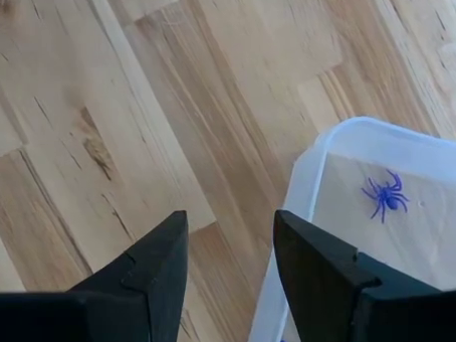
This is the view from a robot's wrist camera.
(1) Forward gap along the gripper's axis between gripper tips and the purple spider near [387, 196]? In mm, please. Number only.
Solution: 103
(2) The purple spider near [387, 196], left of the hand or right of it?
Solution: right
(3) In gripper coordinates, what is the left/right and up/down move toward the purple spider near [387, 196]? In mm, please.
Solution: 112 right, then 40 down
